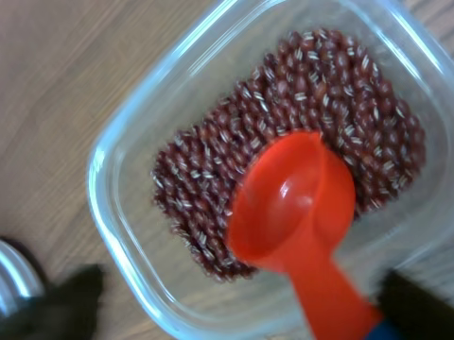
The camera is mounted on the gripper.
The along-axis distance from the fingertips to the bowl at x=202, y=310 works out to 88 millimeters.
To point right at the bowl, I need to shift 31 millimeters left and 115 millimeters down.
